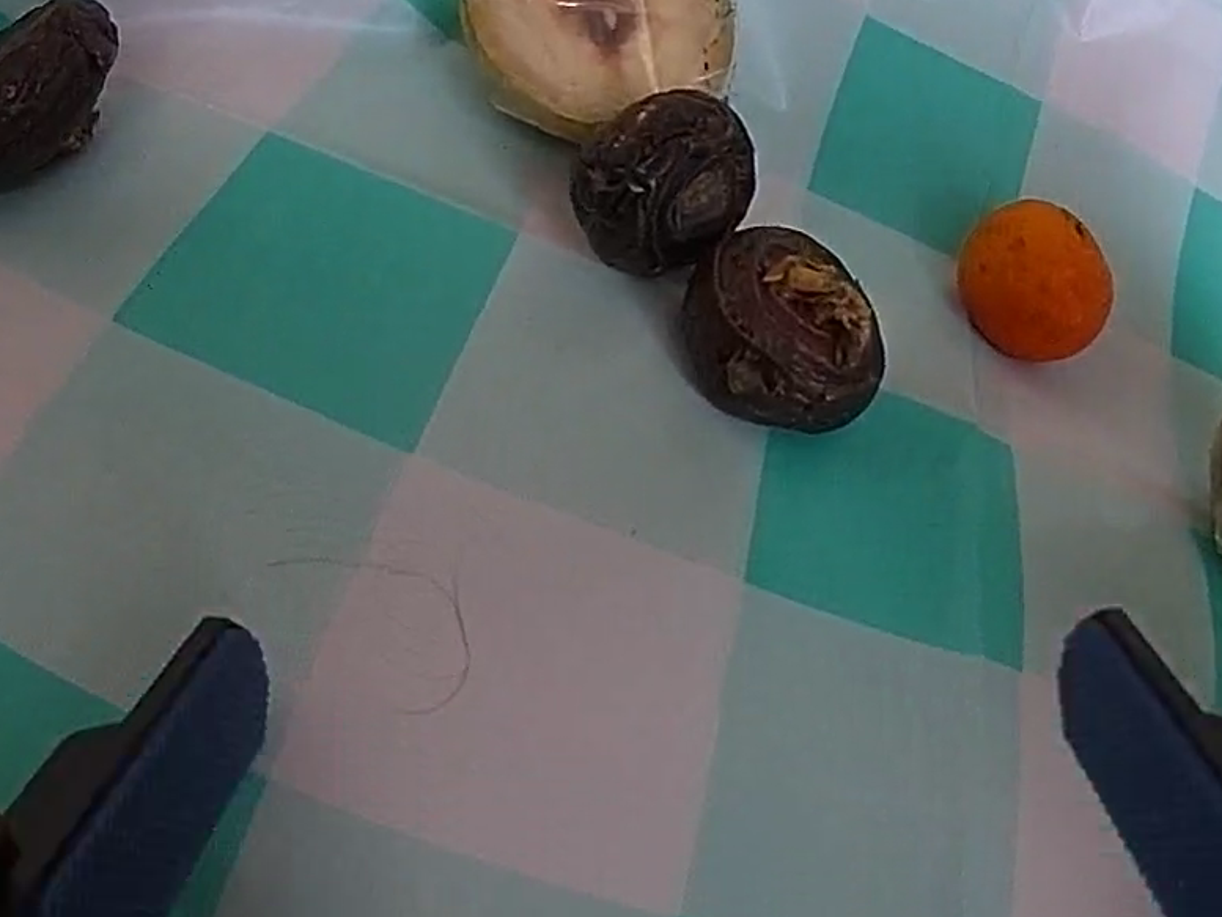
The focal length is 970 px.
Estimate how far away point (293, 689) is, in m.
0.120
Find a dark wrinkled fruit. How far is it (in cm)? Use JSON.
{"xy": [10, 112], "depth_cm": 13.4}
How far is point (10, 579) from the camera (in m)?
0.111
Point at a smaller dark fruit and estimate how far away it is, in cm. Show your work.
Pixel: (666, 183)
Edge pixels: (589, 242), (741, 122)
Apparent size = sqrt((741 - 589)^2 + (242 - 122)^2) = 194 px
True size: about 3.8 cm
Depth = focal length * true size / apparent size = 970 * 3.8 / 194 = 19.0 cm
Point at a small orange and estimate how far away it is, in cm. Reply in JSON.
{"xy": [1032, 268], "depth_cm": 21.0}
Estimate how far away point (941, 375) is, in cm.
21.1
